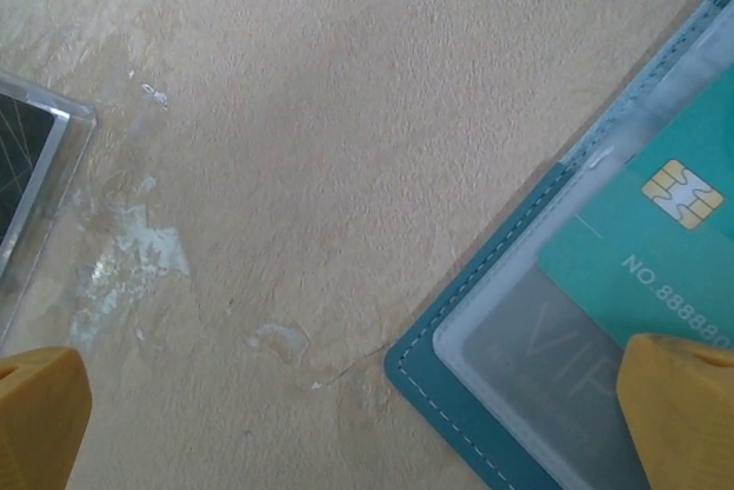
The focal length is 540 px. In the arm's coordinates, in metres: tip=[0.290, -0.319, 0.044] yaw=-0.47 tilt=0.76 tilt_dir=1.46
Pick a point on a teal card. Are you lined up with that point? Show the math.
Teal card: at (678, 250)
Where the gripper would land, going straight down: (384, 352)
Offset right in the image: about 0.057 m
Offset up in the image: about 0.020 m
Image right, in the arm's axes = (cos(yaw), sin(yaw)) = (cos(-0.47), sin(-0.47)) = (0.892, -0.453)
Image up, in the arm's axes = (-sin(yaw), cos(yaw)) = (0.453, 0.892)
Move = offset right * image right + offset up * image up = 0.057 * (0.892, -0.453) + 0.020 * (0.453, 0.892) = (0.060, -0.008) m
Goal = tip + move = (0.290, -0.319) + (0.060, -0.008) = (0.350, -0.327) m
Length of the move = sqrt(0.060^2 + (-0.008)^2) = 0.061 m
Lined up (within 0.02 m)? 0.061 >= 0.02, so no
